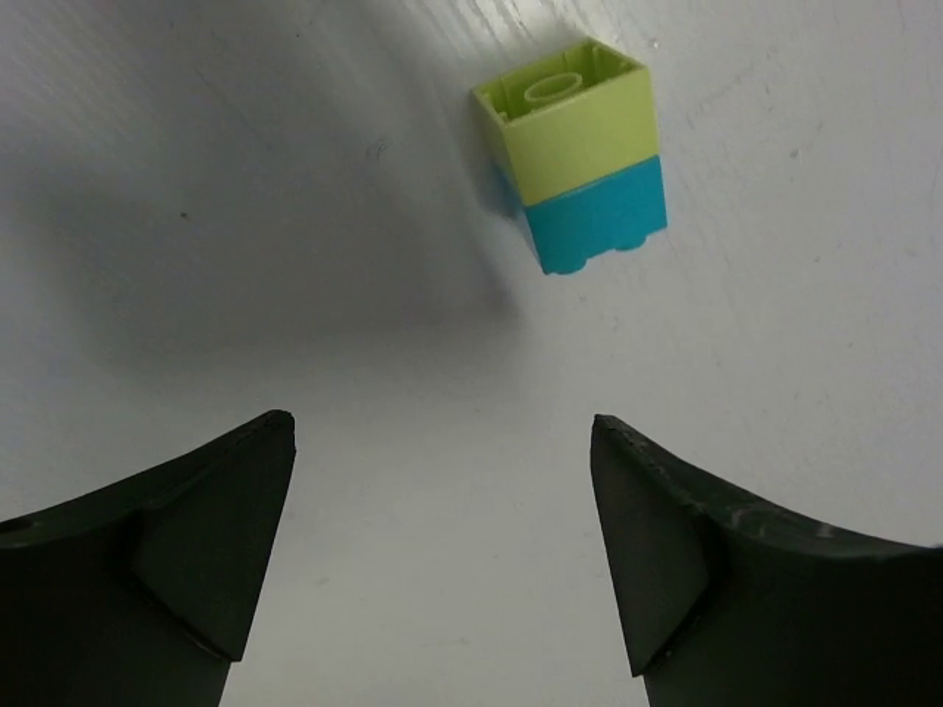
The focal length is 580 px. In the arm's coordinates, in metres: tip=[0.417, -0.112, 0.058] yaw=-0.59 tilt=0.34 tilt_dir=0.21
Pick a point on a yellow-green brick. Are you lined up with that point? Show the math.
Yellow-green brick: at (568, 118)
Where the gripper would land: (411, 332)
Offset right in the image ≈ 0.031 m
Offset up in the image ≈ 0.071 m
Image right, in the arm's axes = (cos(yaw), sin(yaw)) = (cos(-0.59), sin(-0.59)) = (0.831, -0.556)
Image up, in the arm's axes = (-sin(yaw), cos(yaw)) = (0.556, 0.831)
Move = offset right · image right + offset up · image up = 0.031 · (0.831, -0.556) + 0.071 · (0.556, 0.831) = (0.065, 0.042) m
Target = tip + move = (0.417, -0.112) + (0.065, 0.042) = (0.482, -0.070) m
Length of the move = √(0.065² + 0.042²) = 0.077 m
Lined up (within 0.02 m)? 0.077 ≥ 0.02, so no
